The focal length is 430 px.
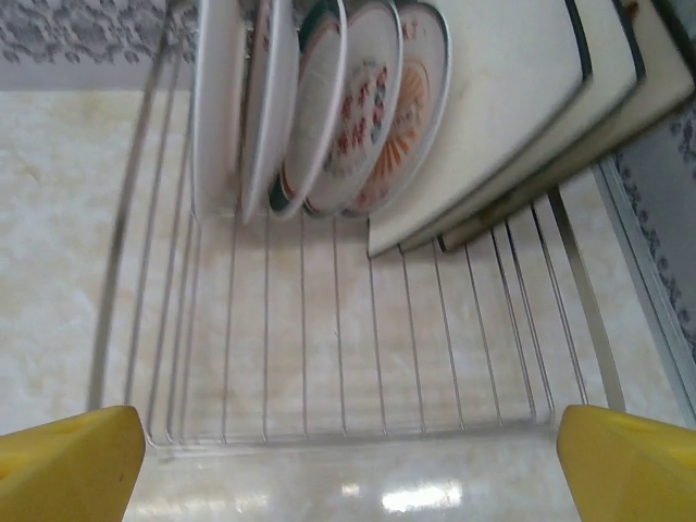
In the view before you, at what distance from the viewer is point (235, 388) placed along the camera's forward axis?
350 mm

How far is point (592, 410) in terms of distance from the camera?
0.279ft

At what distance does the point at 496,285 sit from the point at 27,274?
430 mm

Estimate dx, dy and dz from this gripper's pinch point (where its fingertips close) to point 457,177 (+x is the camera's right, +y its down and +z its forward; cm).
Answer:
(7.6, -9.7, 20.5)

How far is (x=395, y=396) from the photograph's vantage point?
35.5cm

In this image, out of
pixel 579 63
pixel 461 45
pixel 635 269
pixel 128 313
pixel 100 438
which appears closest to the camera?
pixel 100 438

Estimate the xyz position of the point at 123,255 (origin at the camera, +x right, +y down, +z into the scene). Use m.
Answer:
(-0.209, -0.010, 0.395)

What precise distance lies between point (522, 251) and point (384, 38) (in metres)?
0.235

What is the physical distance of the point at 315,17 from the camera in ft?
1.144

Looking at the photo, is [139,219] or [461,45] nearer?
[461,45]

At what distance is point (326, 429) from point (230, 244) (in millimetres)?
190

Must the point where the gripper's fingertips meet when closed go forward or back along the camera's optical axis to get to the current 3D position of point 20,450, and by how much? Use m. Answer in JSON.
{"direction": "back", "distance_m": 0.023}

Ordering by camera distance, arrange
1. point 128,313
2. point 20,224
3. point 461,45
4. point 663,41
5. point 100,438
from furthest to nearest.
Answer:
point 20,224
point 128,313
point 461,45
point 663,41
point 100,438

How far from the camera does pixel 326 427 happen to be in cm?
34.1

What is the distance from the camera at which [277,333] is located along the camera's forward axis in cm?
37.2

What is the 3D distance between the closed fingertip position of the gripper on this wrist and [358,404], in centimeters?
26.9

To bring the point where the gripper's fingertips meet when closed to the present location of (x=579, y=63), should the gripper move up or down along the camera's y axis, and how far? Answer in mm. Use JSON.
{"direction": "up", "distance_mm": 140}

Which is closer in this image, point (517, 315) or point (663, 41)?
point (663, 41)

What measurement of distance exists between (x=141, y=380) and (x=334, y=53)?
0.986 ft

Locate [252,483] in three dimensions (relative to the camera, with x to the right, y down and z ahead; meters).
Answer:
(-0.072, 0.165, 0.322)

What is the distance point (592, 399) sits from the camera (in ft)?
1.188

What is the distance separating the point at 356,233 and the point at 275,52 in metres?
0.201

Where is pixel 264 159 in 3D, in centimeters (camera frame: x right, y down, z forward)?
(-5.3, -6.8, 27.2)

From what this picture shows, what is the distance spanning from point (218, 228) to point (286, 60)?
19.7 centimetres

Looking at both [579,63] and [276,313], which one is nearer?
[579,63]

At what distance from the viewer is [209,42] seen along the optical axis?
0.787ft

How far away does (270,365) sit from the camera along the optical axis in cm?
36.0
